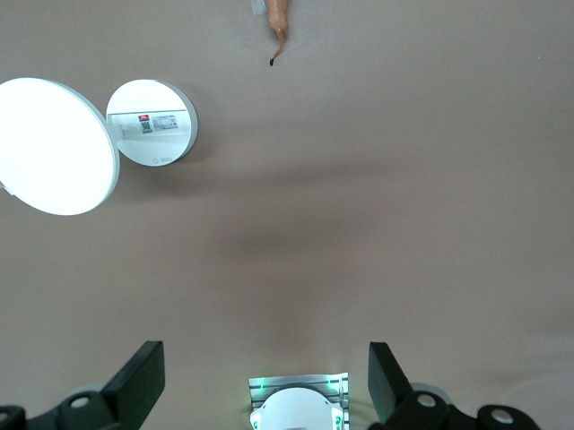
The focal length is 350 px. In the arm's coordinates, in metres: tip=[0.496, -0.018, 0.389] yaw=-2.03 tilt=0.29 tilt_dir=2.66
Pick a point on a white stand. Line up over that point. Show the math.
White stand: pixel (90, 151)
Where the gripper would land: (283, 164)
Error right in the picture ≈ -0.156 m
Error up in the picture ≈ 0.068 m
Picture right, in the arm's axes = (cos(yaw), sin(yaw)) = (cos(-2.03), sin(-2.03)) = (-0.443, -0.896)
Picture up, in the arm's axes = (-sin(yaw), cos(yaw)) = (0.896, -0.443)
Move = error right × picture right + error up × picture up = -0.156 × (-0.443, -0.896) + 0.068 × (0.896, -0.443) = (0.130, 0.110) m
New position = tip + move = (0.496, -0.018) + (0.130, 0.110) = (0.626, 0.092) m
Distance to move = √(0.130² + 0.110²) = 0.170 m
Lined up before moving (within 0.02 m)? 0.170 ≥ 0.02, so no
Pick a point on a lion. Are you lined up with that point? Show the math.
Lion: pixel (280, 23)
Where the gripper would land: (283, 164)
Error right in the picture ≈ 0.002 m
Error up in the picture ≈ 0.187 m
Picture right, in the arm's axes = (cos(yaw), sin(yaw)) = (cos(-2.03), sin(-2.03)) = (-0.443, -0.896)
Picture up, in the arm's axes = (-sin(yaw), cos(yaw)) = (0.896, -0.443)
Move = error right × picture right + error up × picture up = 0.002 × (-0.443, -0.896) + 0.187 × (0.896, -0.443) = (0.167, -0.085) m
New position = tip + move = (0.496, -0.018) + (0.167, -0.085) = (0.663, -0.103) m
Distance to move = √(0.167² + (-0.085)²) = 0.187 m
Lined up (within 0.02 m)? 0.187 ≥ 0.02, so no
